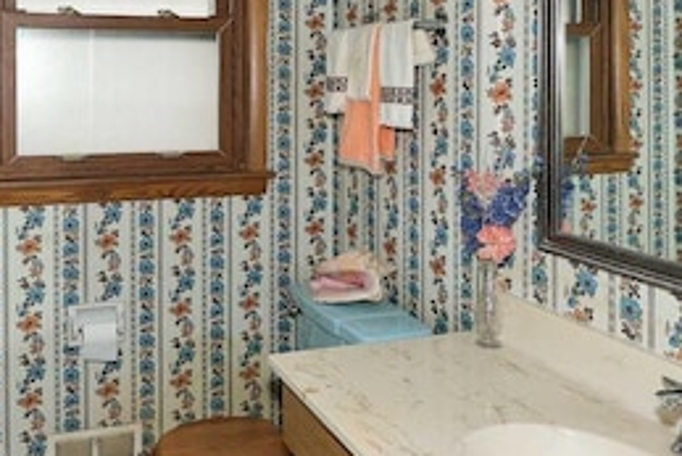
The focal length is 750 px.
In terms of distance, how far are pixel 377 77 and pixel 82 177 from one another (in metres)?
1.04

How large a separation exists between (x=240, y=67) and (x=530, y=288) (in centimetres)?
136

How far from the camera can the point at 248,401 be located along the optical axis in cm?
280

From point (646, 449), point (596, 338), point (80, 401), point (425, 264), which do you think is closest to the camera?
point (646, 449)

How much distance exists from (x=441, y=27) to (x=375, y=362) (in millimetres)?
868

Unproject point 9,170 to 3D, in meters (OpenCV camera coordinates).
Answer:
(-1.07, -0.19, 2.36)

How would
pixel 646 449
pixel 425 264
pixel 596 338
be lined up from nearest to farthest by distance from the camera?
1. pixel 646 449
2. pixel 596 338
3. pixel 425 264

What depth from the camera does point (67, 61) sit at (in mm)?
2420

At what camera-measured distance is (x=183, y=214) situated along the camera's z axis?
8.50 ft

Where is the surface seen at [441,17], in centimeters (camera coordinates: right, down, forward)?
(26, -57, 196)

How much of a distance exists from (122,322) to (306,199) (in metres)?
0.76

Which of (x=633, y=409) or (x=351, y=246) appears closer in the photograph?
(x=633, y=409)

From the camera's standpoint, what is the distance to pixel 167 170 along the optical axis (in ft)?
8.40

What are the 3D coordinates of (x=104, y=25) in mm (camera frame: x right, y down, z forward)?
(-797, -681, 2412)

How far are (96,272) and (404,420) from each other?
1.45 meters

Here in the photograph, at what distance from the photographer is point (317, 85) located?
2.70m

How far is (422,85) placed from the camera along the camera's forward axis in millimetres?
2081

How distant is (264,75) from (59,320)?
1.07 meters

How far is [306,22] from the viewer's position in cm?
264

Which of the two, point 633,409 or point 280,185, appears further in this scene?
point 280,185

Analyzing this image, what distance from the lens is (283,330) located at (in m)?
2.81

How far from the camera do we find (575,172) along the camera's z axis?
1.61 metres
